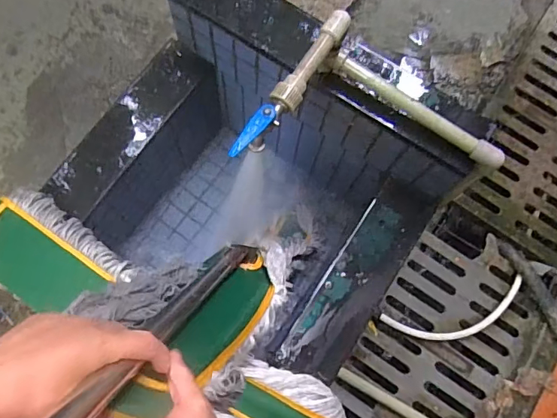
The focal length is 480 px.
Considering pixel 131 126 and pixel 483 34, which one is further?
pixel 483 34

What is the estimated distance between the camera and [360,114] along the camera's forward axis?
2.724ft

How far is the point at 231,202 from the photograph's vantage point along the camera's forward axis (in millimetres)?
1231

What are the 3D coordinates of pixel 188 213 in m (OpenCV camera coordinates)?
(-0.229, 0.011, 1.212)

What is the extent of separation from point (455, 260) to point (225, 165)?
63.0 centimetres

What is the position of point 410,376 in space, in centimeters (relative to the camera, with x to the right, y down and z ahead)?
(31.1, 39.9, 116.7)

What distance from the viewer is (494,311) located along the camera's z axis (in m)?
1.201

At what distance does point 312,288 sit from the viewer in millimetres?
1135

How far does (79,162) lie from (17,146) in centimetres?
39.7

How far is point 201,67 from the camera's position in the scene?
38.87 inches

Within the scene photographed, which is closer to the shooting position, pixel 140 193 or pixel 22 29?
pixel 140 193

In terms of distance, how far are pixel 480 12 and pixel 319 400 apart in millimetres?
1163

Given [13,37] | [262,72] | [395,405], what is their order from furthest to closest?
[13,37] > [395,405] > [262,72]

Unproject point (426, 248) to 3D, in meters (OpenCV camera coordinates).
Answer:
(0.387, 0.104, 1.286)

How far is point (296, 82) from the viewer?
2.179 feet

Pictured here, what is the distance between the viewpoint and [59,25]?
1.286m

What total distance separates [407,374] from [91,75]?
43.51 inches

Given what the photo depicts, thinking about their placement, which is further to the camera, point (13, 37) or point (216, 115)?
point (13, 37)

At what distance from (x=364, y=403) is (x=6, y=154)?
1064mm

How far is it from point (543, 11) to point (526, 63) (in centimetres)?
19.4

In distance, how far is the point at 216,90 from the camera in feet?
3.532

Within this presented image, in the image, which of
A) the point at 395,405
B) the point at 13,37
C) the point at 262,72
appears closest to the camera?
the point at 262,72

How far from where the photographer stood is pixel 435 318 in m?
1.201
